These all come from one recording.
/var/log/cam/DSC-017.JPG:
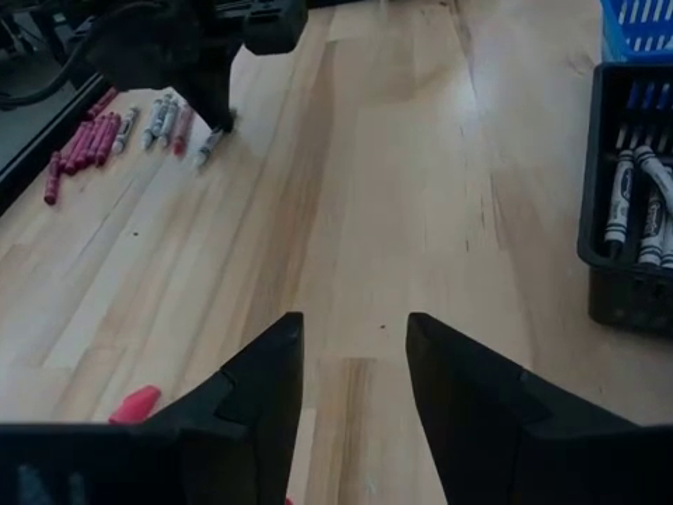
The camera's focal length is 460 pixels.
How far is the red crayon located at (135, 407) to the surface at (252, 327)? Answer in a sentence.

It comes to 6.7 centimeters.

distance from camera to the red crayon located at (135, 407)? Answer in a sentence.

Its depth is about 20.9 centimeters.

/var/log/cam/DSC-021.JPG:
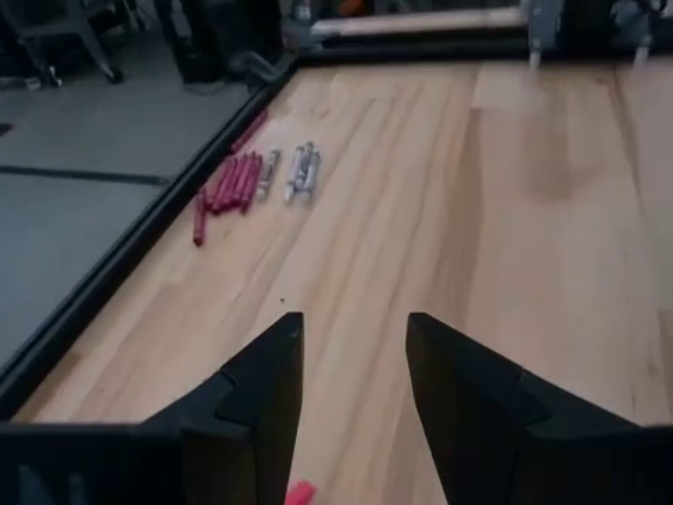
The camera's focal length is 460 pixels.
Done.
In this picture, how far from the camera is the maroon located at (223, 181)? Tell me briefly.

Approximately 44.9 centimeters.

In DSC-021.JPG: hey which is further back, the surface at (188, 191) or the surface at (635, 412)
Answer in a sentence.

That's the surface at (188, 191).

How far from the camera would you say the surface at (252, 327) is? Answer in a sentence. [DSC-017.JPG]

I'd estimate 23.9 centimeters.

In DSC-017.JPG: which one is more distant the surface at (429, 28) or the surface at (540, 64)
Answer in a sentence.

I think the surface at (429, 28).

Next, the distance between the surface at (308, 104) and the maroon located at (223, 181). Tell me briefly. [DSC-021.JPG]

Roughly 17.7 centimeters.

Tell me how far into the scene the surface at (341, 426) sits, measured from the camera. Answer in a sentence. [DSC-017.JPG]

The depth is 19.3 centimeters.

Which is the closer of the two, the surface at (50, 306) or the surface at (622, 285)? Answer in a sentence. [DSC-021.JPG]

The nearer one is the surface at (622, 285).

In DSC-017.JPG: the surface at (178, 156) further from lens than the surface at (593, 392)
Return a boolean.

true

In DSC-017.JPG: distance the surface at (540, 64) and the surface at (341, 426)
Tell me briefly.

33.9 centimeters

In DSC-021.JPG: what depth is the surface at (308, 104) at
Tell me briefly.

Depth: 56.1 centimeters.

